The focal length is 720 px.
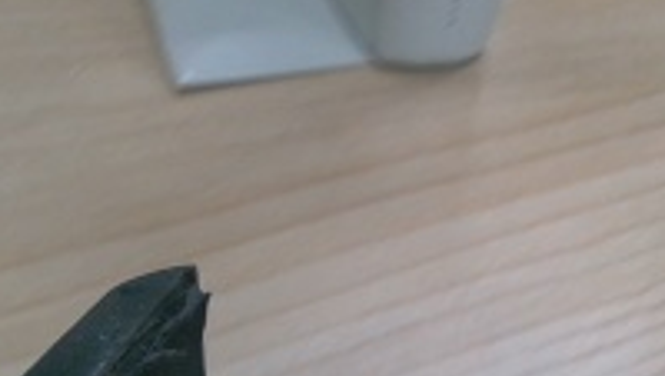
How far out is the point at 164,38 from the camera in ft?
0.67

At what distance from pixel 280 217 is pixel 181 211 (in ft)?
0.07

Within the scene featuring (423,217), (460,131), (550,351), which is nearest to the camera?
(550,351)

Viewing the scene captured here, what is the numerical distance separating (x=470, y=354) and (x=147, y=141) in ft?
0.31

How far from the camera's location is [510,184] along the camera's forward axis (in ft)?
0.61

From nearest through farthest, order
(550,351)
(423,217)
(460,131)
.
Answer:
1. (550,351)
2. (423,217)
3. (460,131)

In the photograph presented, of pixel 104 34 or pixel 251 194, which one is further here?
pixel 104 34

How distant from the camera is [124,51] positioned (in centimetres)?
20.3

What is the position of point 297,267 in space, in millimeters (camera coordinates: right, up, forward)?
(-8, -18, 162)

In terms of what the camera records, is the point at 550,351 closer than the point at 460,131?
Yes

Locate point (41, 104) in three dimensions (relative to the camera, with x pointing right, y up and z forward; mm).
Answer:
(-72, 20, 186)

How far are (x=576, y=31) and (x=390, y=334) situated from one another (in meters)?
0.13

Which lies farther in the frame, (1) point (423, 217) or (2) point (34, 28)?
(2) point (34, 28)

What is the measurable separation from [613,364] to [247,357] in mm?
80

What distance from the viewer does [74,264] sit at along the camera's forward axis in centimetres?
15.7

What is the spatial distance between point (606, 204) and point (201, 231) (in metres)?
0.10

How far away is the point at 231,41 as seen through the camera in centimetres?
20.7

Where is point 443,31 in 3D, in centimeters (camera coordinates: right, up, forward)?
(3.1, 4.2, 20.3)

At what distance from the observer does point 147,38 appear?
0.21 meters

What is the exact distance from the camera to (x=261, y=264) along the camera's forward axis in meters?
0.16

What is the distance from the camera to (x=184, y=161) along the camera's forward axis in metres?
0.18

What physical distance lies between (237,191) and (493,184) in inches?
2.56

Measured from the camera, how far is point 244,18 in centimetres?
21.5
